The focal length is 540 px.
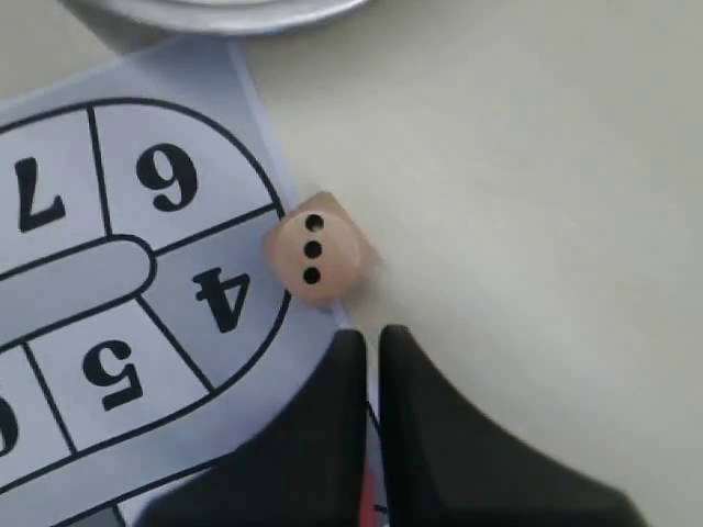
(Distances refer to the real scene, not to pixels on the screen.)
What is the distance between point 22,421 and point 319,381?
0.16 metres

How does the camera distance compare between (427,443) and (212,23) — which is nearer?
(427,443)

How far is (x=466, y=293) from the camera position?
0.644 feet

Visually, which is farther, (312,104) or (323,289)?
(312,104)

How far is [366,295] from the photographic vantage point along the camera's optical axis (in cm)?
19.6

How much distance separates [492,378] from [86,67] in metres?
0.18

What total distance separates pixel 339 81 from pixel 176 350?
0.369 feet

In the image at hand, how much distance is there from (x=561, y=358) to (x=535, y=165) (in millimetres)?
71

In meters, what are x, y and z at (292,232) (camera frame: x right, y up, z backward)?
(-0.018, 0.003, -0.165)

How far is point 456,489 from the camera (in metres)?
0.06

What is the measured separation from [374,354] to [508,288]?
5.4cm

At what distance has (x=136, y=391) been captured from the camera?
19.6 cm

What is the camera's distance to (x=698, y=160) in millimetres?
196

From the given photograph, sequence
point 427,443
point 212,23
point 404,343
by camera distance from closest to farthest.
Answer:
1. point 427,443
2. point 404,343
3. point 212,23

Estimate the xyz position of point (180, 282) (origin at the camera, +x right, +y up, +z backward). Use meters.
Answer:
(-0.061, -0.015, -0.194)

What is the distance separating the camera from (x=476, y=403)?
7.81 inches

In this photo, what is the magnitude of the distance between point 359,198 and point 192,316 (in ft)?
0.24

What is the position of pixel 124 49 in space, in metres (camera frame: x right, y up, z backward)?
(-0.078, 0.067, -0.189)

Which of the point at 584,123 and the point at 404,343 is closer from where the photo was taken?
the point at 404,343

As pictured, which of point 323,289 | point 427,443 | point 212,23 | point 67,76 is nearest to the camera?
point 427,443

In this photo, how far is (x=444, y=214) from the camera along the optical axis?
7.67 inches

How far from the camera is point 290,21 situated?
0.474 feet

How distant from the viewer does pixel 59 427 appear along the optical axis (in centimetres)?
19.6
